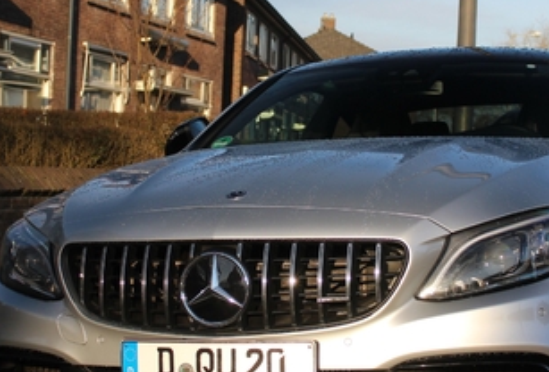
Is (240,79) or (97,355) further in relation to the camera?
(240,79)

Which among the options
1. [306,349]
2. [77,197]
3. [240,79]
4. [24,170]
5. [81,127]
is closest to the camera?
[306,349]

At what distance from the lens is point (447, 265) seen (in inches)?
138

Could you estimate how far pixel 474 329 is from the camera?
342cm

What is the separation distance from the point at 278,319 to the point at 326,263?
22 centimetres

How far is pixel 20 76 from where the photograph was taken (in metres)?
26.5

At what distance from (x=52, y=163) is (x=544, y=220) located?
886 centimetres

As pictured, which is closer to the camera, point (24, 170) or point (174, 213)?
point (174, 213)

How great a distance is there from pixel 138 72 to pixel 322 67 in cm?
1775

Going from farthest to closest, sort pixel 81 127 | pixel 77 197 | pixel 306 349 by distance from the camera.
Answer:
pixel 81 127 → pixel 77 197 → pixel 306 349

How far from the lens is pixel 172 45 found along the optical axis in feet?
103

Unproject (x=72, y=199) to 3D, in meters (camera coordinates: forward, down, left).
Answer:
(4.30, 0.05, 0.73)

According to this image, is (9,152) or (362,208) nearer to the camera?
(362,208)

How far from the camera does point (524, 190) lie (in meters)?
3.77

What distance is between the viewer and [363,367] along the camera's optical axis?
3.44m

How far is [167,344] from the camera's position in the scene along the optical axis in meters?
3.62

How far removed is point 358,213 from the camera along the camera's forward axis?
11.9 ft

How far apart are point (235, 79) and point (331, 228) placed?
1471 inches

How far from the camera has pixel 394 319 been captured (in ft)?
11.3

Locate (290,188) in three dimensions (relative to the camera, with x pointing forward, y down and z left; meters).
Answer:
(3.89, 0.01, -0.05)

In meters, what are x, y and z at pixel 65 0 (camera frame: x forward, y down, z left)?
(28.06, -4.33, 4.89)

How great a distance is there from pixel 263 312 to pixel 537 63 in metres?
2.43

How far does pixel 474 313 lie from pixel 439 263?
19 cm
